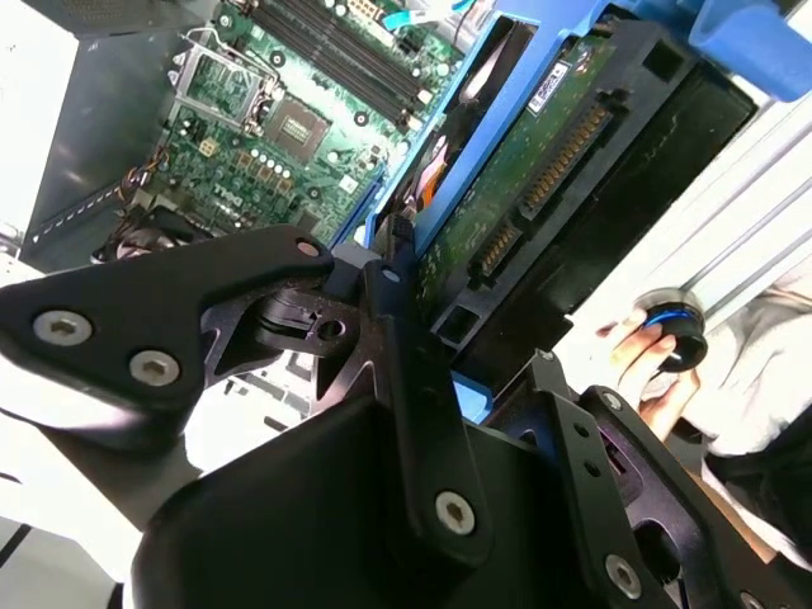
Question: Width of the processor chip at pixel (297, 130) please.
Answer: 41 millimetres

